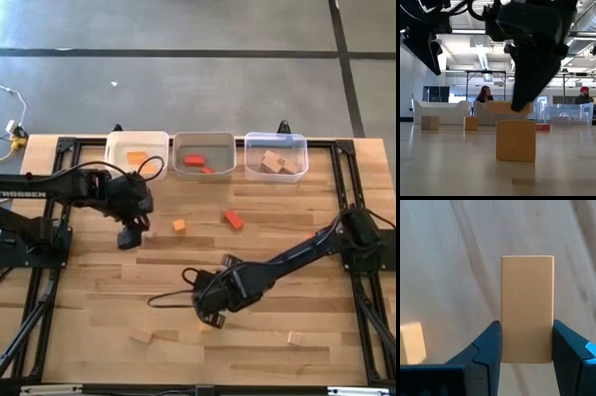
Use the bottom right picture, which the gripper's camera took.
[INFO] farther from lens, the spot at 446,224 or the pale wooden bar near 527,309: the spot at 446,224
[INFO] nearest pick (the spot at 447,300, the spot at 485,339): the spot at 485,339
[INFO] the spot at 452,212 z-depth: 15.0 centimetres
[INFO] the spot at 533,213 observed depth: 15.2 centimetres
